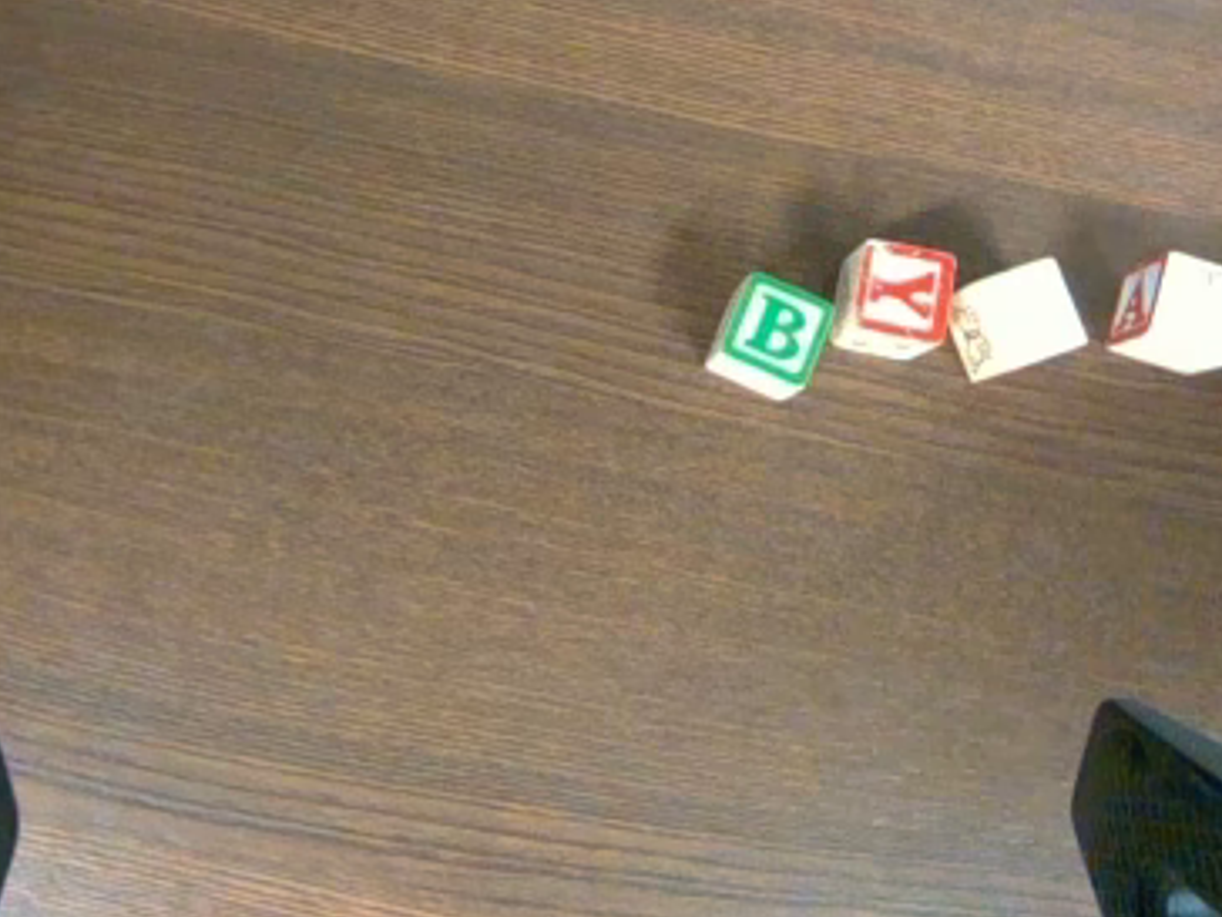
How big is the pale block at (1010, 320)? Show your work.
Physical span ~ 3.8 cm
Endpoints: (954, 341), (1070, 299)
Span in pixels = sqrt((1070 - 954)**2 + (341 - 299)**2) = 123 px
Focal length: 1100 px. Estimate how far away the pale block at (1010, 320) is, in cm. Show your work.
Depth = focal length * physical span / span in pixels = 1100 * 3.8 / 123 = 34.0 cm
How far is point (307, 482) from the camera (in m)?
0.372
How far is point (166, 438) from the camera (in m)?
0.374
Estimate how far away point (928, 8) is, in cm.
40.0
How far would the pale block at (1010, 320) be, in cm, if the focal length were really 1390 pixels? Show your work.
Depth = focal length * physical span / span in pixels = 1390 * 3.8 / 123 = 42.9 cm
